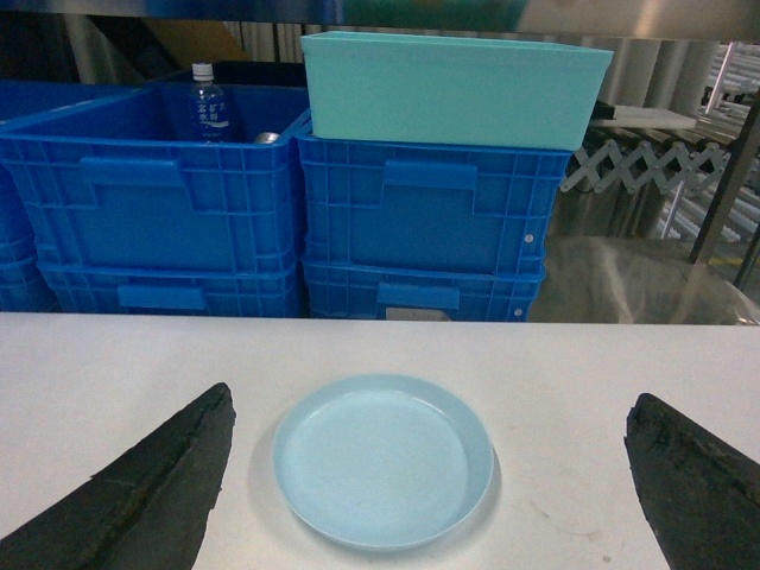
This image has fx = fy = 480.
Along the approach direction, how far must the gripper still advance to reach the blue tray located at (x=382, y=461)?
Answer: 20.3 cm.
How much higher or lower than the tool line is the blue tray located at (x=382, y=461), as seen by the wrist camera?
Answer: That's 25.5 cm down, gripper frame.
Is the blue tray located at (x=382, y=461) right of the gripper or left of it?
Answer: The blue tray located at (x=382, y=461)? left.
